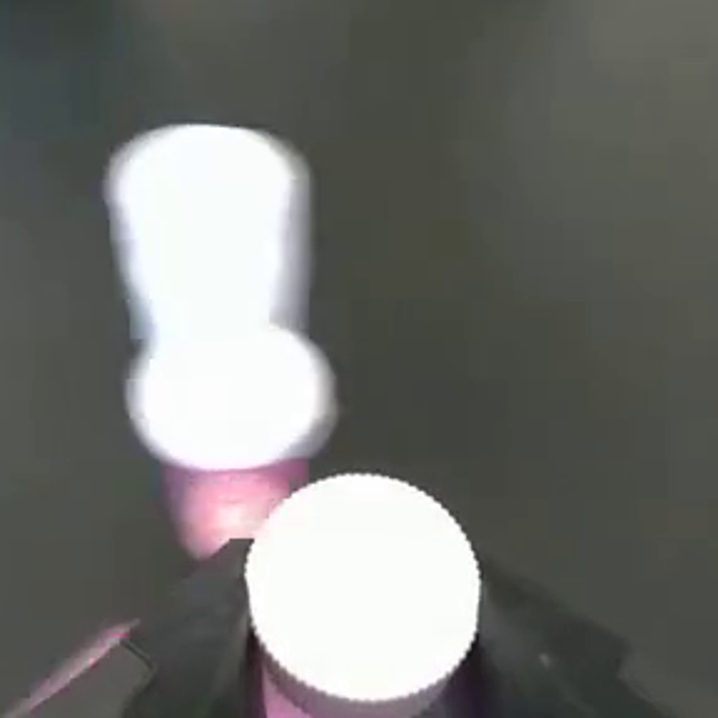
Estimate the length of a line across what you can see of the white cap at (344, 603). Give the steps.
Actual size ≈ 2.5 cm
Endpoints: (252, 622), (477, 577)
Size in pixels = √((477 − 252)² + (622 − 577)²) = 229 px
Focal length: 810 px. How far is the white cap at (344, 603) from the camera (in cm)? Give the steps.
Distance = focal length × actual size / size in pixels = 810 × 2.5 / 229 = 8.8 cm
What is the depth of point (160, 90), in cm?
26.4
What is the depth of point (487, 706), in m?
0.082
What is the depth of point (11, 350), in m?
0.214
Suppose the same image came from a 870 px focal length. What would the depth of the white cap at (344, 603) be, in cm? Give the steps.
Distance = focal length × actual size / size in pixels = 870 × 2.5 / 229 = 9.5 cm
